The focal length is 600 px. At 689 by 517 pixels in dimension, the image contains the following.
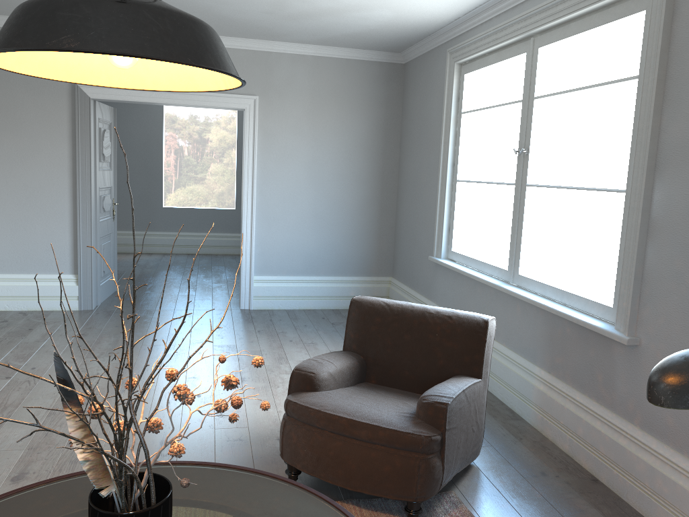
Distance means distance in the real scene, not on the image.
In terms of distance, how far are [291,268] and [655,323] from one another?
4158 millimetres

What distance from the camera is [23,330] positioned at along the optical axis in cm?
515

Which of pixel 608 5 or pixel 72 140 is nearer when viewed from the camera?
pixel 608 5

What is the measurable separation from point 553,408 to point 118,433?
2769mm

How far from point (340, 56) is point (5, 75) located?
3.18 m

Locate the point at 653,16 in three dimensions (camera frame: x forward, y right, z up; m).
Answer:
(2.75, 1.42, 1.10)

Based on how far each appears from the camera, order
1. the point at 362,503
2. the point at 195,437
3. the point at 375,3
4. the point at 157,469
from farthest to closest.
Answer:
the point at 375,3 > the point at 195,437 > the point at 362,503 > the point at 157,469

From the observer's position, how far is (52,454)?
119 inches

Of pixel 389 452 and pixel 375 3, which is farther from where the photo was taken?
pixel 375 3

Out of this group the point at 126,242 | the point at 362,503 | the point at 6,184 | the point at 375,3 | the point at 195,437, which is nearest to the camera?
the point at 362,503

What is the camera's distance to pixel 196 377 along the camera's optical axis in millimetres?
4224

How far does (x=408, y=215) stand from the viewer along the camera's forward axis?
612cm

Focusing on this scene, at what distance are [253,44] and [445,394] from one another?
14.7 ft

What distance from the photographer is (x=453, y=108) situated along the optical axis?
5039 millimetres

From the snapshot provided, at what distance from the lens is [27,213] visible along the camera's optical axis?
18.8 ft

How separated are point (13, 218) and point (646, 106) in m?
5.45

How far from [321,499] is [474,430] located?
1.28m

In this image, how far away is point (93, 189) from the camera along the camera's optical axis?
5.91 meters

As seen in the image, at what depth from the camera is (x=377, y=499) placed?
2703 millimetres

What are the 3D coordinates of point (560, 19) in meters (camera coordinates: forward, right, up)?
(3.49, 1.27, 1.37)

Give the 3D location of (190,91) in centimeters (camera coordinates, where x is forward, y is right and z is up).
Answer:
(145, -37, 40)

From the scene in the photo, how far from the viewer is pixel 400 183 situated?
640cm

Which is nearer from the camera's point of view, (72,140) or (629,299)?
(629,299)
